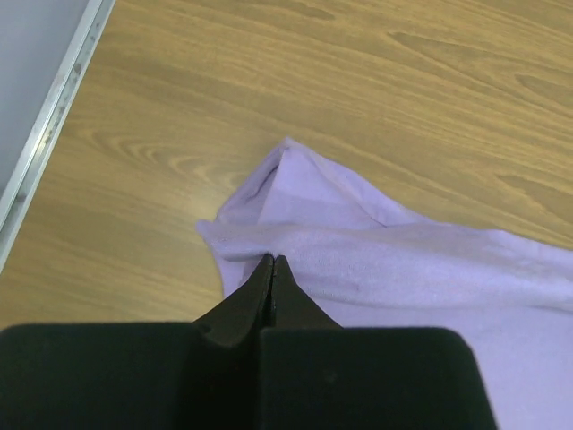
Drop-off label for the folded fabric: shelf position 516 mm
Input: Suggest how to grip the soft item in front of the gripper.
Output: Pinch a raised fold gently
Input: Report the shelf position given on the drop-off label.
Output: The shelf position is 516 mm.
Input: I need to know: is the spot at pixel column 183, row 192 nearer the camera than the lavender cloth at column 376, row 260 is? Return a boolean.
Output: False
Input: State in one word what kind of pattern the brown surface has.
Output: Woodgrain
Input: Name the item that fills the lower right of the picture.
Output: It is a piece of lavender cloth.
